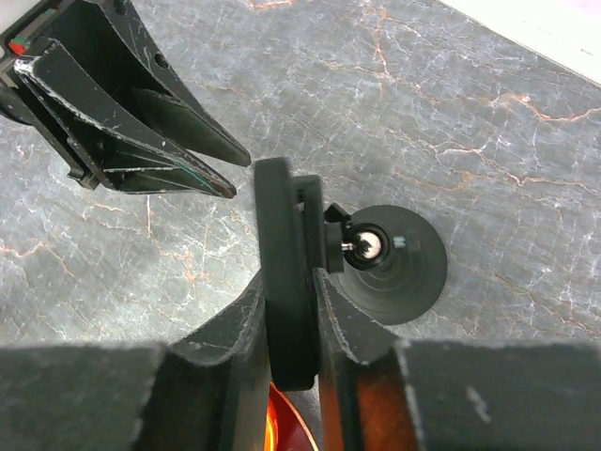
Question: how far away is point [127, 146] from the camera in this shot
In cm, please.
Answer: 22.1 centimeters.

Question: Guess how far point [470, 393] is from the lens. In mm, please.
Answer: 31 millimeters.

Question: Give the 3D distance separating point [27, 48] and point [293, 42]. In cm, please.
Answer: 32.0 centimeters.

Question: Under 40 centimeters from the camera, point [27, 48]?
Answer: Yes.

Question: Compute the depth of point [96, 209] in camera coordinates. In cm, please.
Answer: 46.8 centimeters.

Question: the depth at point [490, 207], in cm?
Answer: 33.6 centimeters.

